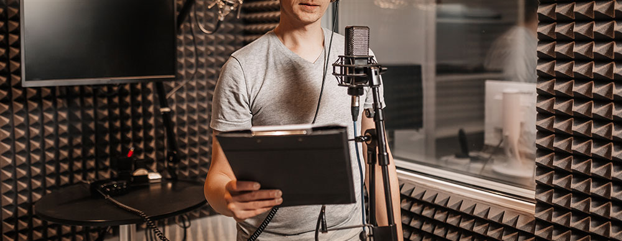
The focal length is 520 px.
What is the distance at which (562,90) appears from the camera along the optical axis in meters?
1.74

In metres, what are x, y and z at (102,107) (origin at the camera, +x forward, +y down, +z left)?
(3.03, -0.07, 1.21)

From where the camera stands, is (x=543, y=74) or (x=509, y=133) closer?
(x=543, y=74)

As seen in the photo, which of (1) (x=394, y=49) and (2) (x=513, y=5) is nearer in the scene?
(2) (x=513, y=5)

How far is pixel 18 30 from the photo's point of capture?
268 centimetres

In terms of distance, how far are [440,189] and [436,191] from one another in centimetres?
3

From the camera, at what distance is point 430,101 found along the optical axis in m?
2.52

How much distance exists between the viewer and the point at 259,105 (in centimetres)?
137

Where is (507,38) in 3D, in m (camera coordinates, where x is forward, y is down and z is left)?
(2.15, -0.34, -0.81)

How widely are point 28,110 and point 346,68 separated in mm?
2285

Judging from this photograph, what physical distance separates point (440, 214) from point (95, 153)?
6.45 feet

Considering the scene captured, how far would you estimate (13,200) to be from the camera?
2.77 metres

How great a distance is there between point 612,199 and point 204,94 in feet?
8.02

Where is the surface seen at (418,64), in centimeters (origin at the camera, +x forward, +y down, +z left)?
(256, -28, -53)

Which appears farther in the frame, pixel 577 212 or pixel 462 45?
pixel 462 45

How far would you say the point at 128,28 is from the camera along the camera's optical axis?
8.65ft

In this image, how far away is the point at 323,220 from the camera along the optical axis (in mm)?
1195

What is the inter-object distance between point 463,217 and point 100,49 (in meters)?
1.87

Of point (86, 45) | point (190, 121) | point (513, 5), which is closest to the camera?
point (513, 5)

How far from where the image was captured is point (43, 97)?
9.22 feet

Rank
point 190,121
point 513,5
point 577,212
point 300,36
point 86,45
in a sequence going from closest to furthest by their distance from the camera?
point 300,36 < point 577,212 < point 513,5 < point 86,45 < point 190,121

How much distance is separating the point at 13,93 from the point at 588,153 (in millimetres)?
2650

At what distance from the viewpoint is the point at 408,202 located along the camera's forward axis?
2.45m
